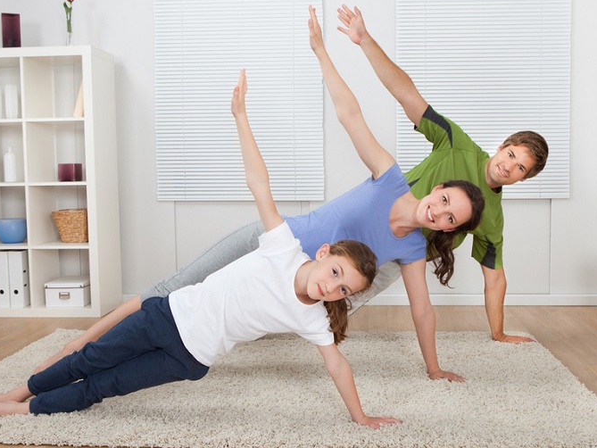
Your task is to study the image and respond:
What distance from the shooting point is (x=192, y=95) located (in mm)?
4347

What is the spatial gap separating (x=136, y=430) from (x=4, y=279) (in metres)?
2.29

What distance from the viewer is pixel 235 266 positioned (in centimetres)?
225

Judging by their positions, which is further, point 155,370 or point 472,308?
point 472,308

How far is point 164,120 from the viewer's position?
4.37m

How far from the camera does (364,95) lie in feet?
14.0

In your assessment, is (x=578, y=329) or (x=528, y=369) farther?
(x=578, y=329)

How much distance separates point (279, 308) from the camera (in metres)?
2.15

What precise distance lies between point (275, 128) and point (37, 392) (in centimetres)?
236

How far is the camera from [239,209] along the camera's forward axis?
4.39 meters

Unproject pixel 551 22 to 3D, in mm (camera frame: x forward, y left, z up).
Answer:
(4132, -1497, 1189)

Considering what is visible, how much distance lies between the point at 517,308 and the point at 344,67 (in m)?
1.79

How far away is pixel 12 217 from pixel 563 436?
362 cm

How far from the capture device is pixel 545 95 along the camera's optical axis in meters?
4.17

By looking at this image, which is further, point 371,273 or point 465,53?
point 465,53

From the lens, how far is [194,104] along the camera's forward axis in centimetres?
435

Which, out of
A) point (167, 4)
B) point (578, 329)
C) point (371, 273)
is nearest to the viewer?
point (371, 273)

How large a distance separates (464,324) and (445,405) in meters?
1.39

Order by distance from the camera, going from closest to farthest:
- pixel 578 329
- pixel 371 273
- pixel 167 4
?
pixel 371 273
pixel 578 329
pixel 167 4

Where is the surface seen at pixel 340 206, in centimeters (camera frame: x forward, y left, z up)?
(260, -16, 6)

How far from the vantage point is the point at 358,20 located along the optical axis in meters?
2.65

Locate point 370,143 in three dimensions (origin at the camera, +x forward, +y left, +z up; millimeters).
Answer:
(2477, -256, 286)

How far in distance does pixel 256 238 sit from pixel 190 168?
176cm
